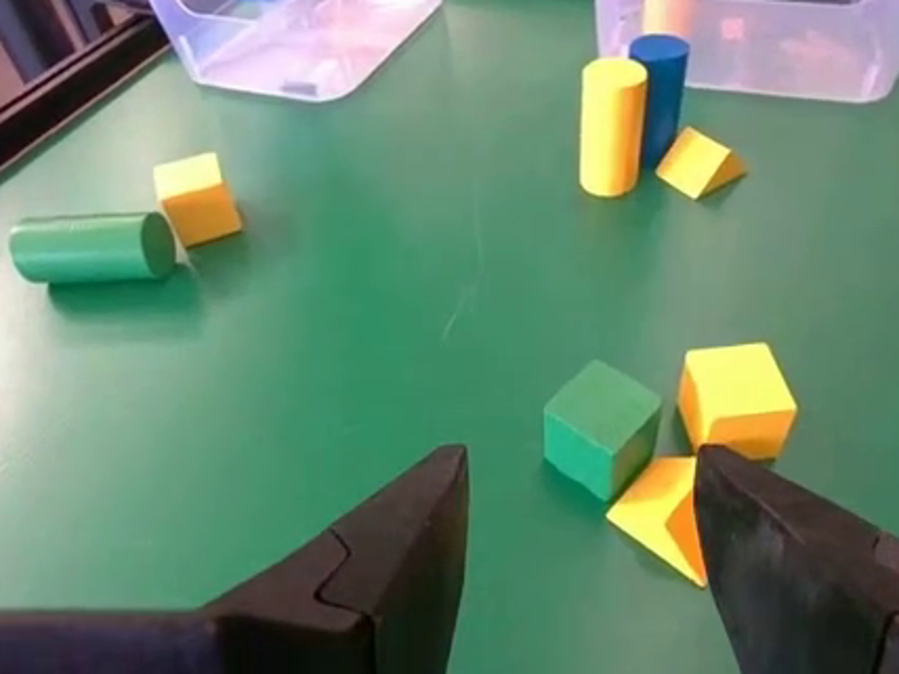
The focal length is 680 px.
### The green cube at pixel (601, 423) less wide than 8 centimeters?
yes

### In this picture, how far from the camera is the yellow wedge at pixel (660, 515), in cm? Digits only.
21.7

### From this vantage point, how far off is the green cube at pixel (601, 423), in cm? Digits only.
22.2

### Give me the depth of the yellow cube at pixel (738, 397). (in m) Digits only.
0.227

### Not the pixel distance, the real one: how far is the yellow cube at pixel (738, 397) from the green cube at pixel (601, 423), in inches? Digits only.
1.9

